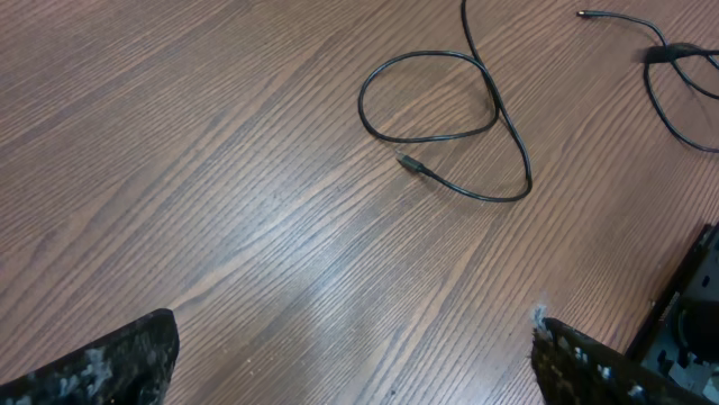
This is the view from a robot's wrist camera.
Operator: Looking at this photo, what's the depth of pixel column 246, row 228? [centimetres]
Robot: It's roughly 35.4cm from the lens.
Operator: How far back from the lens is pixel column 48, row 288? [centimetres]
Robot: Roughly 31.0cm.
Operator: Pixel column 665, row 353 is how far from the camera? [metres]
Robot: Estimated at 0.381m.
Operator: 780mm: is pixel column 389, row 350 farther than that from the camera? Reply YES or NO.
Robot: NO
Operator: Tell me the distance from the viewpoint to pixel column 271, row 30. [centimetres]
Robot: The camera is 41.1cm from pixel column 271, row 30.
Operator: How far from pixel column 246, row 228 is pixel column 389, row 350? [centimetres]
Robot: approx 18.1cm
